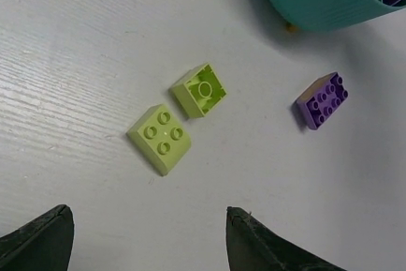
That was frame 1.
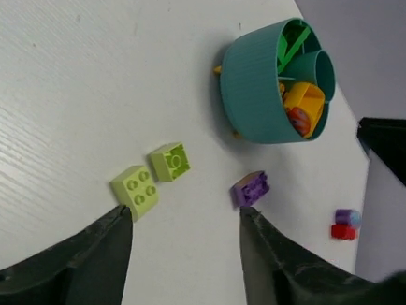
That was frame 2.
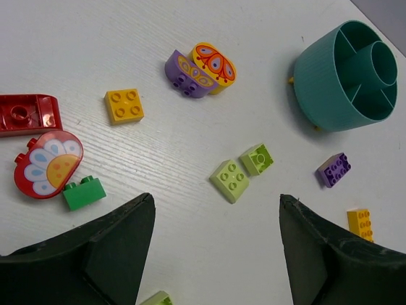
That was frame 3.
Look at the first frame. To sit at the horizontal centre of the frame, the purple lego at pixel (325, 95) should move left.
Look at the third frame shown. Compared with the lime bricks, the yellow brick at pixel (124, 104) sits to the left in the photo.
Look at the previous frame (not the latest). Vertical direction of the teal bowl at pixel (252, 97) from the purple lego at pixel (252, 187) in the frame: up
